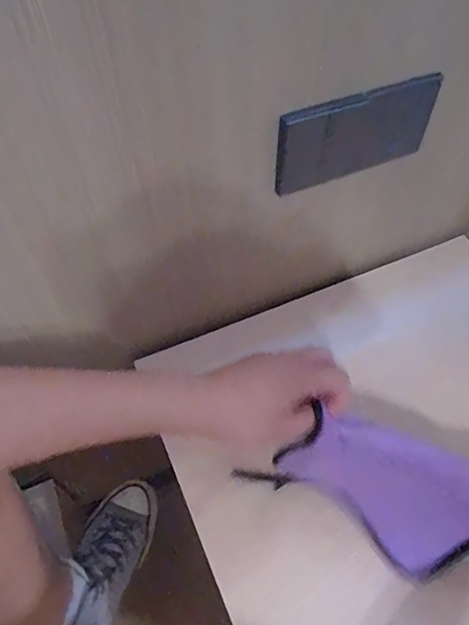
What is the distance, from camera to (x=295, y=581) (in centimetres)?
46.6

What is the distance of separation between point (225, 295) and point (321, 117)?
0.23m

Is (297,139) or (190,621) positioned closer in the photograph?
(297,139)

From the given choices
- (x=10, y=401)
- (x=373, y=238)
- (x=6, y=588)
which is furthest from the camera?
(x=373, y=238)

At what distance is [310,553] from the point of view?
475mm

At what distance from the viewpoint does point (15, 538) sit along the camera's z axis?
1.303ft

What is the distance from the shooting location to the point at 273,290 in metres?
0.61

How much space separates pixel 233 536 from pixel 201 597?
0.50 metres

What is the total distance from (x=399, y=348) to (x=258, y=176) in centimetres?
28.4

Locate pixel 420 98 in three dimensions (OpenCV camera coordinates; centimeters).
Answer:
(17.5, -20.1, 46.0)

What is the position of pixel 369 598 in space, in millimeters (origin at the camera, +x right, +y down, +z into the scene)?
(124, 262, 447)

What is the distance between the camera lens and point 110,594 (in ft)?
1.94

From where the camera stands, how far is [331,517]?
48.4 cm

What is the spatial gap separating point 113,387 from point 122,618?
0.75 metres

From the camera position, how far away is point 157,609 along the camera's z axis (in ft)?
2.88

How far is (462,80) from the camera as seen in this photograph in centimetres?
48.5

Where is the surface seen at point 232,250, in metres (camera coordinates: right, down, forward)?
(-0.003, -0.068, 0.535)

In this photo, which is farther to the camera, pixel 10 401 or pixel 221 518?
pixel 221 518

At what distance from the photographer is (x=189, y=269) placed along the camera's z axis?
530mm

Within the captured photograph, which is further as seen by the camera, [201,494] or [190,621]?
[190,621]

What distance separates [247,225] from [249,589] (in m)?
0.36

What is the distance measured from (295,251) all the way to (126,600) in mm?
711

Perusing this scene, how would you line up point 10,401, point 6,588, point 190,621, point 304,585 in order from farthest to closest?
1. point 190,621
2. point 304,585
3. point 6,588
4. point 10,401
